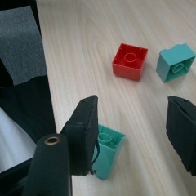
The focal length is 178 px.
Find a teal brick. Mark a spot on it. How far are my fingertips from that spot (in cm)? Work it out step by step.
Where the fingertips would meet: at (131, 108), depth ≈ 11.2 cm
Teal brick: at (108, 150), depth ≈ 13.8 cm
Forward = object depth - fingertip depth = 13.8 - 11.2 = 2.6 cm
Right of the fingertips ≈ -1.6 cm
Down from the fingertips ≈ 3.5 cm
Distance = √(forward² + right² + down²) = √(2.6² + (-1.6)² + 3.5²) = 4.6 cm
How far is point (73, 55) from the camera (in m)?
0.226
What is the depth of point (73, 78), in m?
0.209
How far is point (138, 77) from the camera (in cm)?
19.5
